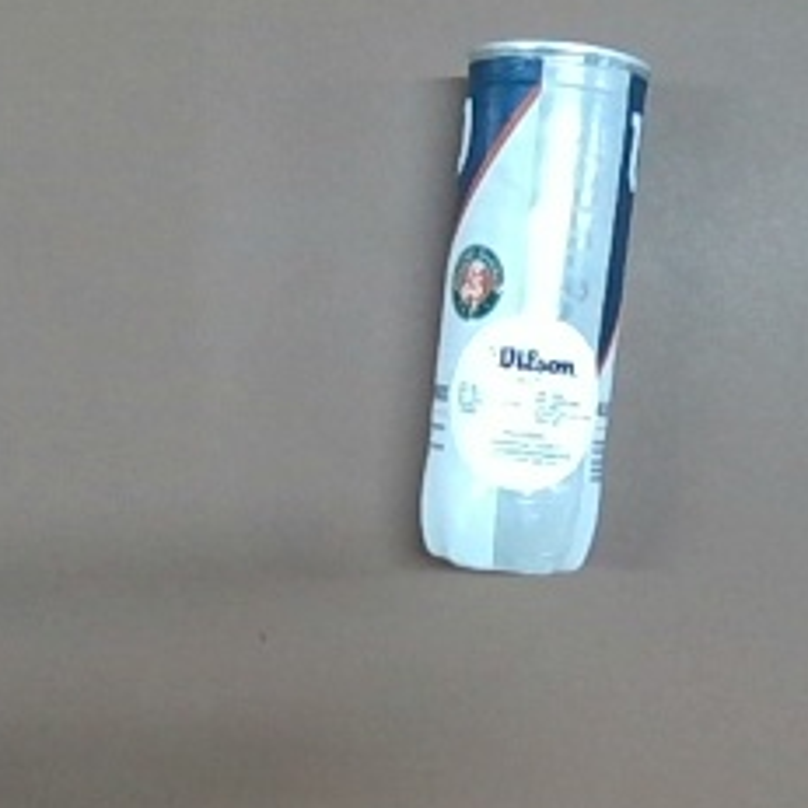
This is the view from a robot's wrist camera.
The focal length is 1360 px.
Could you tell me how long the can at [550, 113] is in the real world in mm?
208
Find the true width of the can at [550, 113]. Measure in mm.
73
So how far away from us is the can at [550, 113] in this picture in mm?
529
